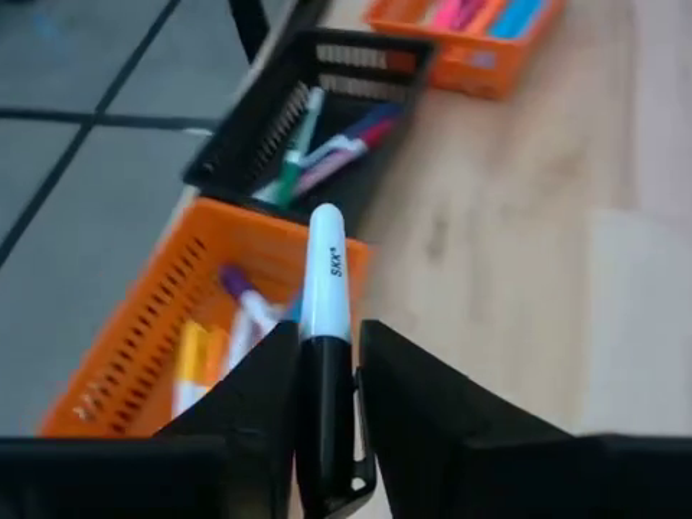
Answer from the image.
Q: How far past the fingertips, in the pointing direction, is the black bin at x=309, y=117?
A: 0.265m
Q: What's the hand-relative offset to the black-and-white marker at x=325, y=281?
A: Left: 0.002m, up: 0.015m, forward: 0.002m
Q: Going by the picture from the wrist, should the gripper shift up or shift down to point at the black bin at x=309, y=117?
A: Up
Q: how far is the orange bin at x=152, y=320 in front of gripper along the direction its pointing
A: 0.140m
Q: how much do we shift the wrist sideways to center the fingers on the orange bin at x=152, y=320
A: Left: 0.088m
